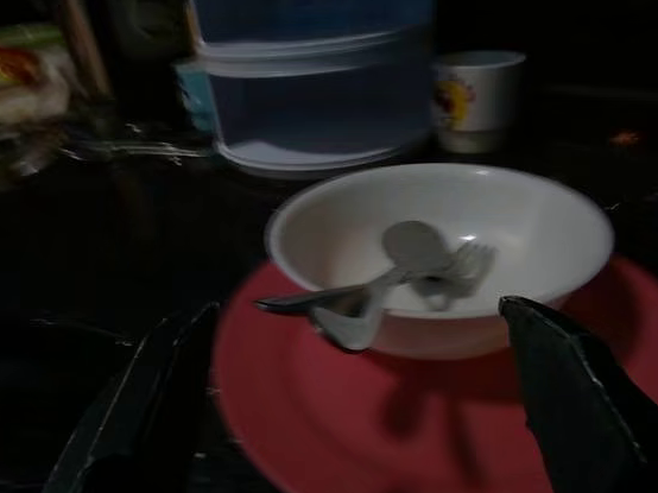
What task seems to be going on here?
Handling or stacking dishes and cutlery
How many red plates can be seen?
There is one red plate.
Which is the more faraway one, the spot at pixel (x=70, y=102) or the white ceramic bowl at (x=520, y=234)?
The spot at pixel (x=70, y=102)
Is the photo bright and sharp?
No, it is dim and somewhat blurry.
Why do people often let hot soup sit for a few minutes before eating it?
They let it cool so that it doesn't burn their mouth.
